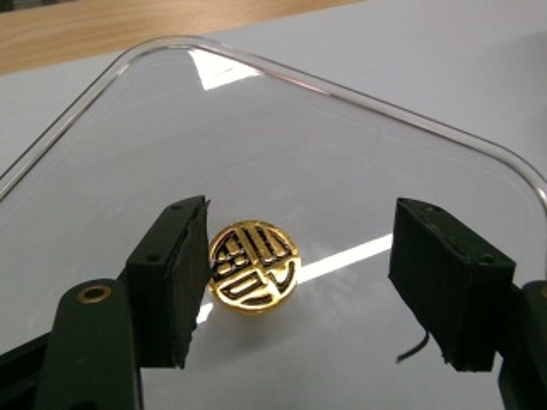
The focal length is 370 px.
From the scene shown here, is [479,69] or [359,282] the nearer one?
[359,282]

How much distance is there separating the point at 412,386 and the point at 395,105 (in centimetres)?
14.8

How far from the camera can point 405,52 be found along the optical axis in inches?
9.38

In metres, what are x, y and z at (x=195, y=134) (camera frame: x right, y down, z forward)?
(-0.041, -0.037, 0.194)

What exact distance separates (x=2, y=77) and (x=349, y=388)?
238 mm

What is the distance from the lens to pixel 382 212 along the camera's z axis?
0.592ft

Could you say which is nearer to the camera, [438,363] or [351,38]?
[438,363]

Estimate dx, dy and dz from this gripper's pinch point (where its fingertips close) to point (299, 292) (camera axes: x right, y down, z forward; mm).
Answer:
(3, 30, 45)

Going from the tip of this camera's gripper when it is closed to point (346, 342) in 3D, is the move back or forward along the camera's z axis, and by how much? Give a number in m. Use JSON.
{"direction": "forward", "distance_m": 0.037}

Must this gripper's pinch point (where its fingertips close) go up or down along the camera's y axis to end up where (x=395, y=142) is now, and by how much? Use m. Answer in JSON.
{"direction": "up", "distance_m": 0.041}

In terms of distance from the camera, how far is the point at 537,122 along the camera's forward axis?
0.218 m

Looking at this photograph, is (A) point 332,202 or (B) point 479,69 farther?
(B) point 479,69

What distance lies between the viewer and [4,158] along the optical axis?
17.9 centimetres

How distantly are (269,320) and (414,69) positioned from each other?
0.178 metres

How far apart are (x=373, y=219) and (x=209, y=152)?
0.289 feet

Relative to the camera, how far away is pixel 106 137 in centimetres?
18.9

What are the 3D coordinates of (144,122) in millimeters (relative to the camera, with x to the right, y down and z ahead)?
(-69, -44, 196)

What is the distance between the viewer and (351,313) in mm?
157

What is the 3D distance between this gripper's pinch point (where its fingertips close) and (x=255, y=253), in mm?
22

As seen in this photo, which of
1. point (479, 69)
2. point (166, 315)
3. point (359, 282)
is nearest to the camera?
point (166, 315)

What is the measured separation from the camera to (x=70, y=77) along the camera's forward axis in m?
0.207

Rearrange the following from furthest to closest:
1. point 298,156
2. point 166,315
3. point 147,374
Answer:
1. point 298,156
2. point 147,374
3. point 166,315

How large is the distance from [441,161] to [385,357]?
0.107 metres

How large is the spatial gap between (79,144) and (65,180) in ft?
0.071

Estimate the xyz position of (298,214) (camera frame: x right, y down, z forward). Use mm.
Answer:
(12, 4, 177)

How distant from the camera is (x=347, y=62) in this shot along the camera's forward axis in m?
0.230

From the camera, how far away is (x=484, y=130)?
0.693ft
